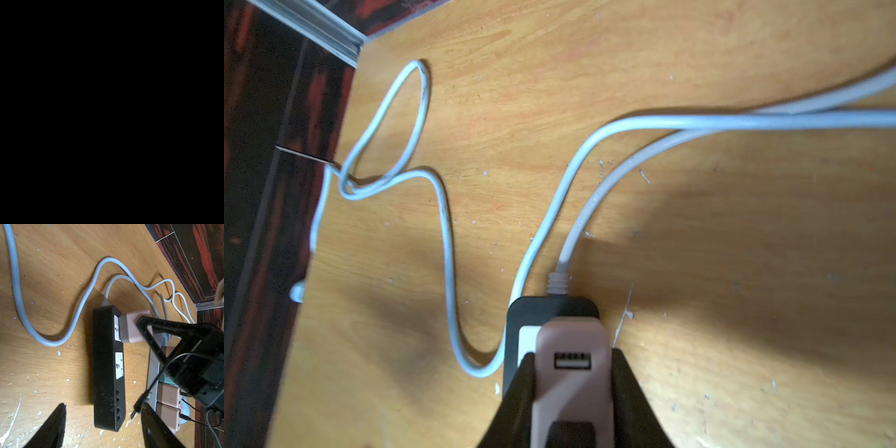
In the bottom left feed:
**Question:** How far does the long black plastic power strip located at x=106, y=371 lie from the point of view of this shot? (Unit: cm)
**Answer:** The distance between the lens and the long black plastic power strip located at x=106, y=371 is 17.1 cm.

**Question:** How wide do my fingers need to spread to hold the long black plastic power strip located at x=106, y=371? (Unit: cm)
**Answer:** Side to side, the width of the long black plastic power strip located at x=106, y=371 is about 4.7 cm.

